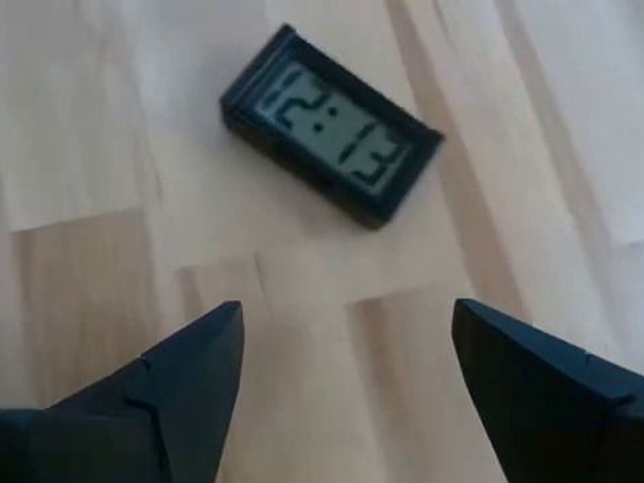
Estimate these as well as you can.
Input: Compute the position of the small black digital clock relative to the camera in centimetres. Axis convention: x right, y down, z forward.
Output: (-0.4, -4.0, 13.1)
Input: Locate the grey display in 3D relative to the camera. Output x, y, z in centimetres, where the axes are x right, y down, z forward.
Output: (0.7, -3.3, 13.1)
